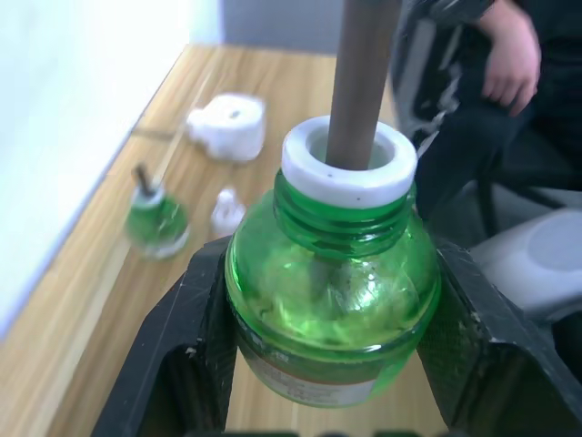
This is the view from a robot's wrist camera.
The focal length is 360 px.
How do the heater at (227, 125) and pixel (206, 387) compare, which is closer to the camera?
Pixel (206, 387).
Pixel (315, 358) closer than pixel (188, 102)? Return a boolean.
True
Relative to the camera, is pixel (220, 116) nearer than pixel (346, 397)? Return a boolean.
False
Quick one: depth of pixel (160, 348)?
About 2.3 in.
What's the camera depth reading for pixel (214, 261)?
About 3.0 in.
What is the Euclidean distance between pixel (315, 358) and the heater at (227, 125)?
About 11.5 in.
